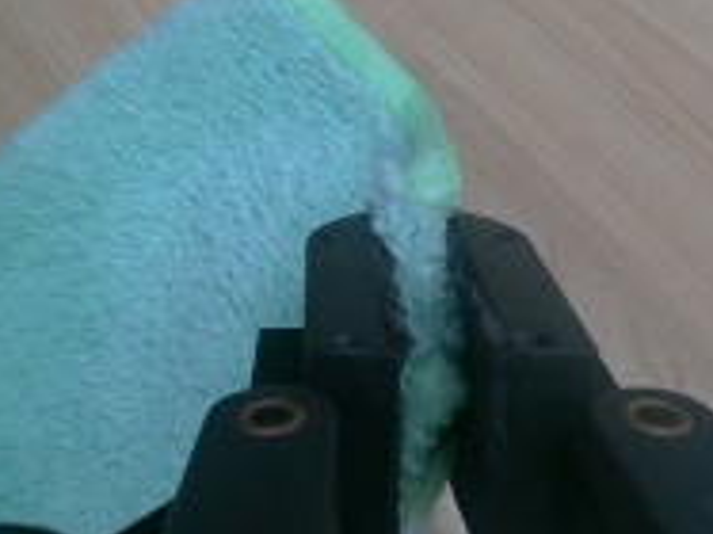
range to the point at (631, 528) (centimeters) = 6
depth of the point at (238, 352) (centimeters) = 15
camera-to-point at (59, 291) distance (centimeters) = 16
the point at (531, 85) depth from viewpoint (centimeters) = 18
